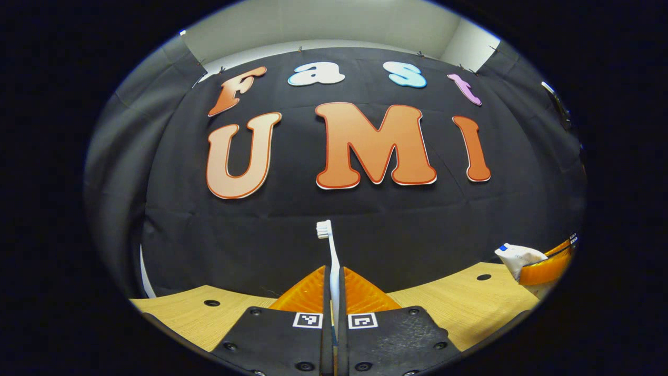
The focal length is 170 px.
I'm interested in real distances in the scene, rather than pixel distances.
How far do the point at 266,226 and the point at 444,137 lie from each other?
71.8cm

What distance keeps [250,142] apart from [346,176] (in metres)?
0.344

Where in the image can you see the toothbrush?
(334,265)

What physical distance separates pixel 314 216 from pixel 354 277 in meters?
0.355

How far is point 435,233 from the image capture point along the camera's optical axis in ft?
1.513

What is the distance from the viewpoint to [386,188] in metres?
0.482

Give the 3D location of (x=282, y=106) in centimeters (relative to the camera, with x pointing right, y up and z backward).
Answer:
(-18.5, 33.7, -52.7)

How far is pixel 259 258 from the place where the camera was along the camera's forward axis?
0.427 meters

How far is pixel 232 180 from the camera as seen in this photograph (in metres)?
0.471

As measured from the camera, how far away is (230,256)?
0.423 m

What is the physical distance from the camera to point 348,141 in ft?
1.642

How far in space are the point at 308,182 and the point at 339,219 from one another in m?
0.147

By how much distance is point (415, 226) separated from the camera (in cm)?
46.3

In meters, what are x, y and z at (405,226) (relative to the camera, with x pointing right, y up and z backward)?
(0.214, -0.131, -0.462)

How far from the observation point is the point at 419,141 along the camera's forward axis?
1.687 ft

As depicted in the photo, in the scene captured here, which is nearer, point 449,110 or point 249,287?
point 249,287

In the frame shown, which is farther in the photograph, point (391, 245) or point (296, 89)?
point (296, 89)
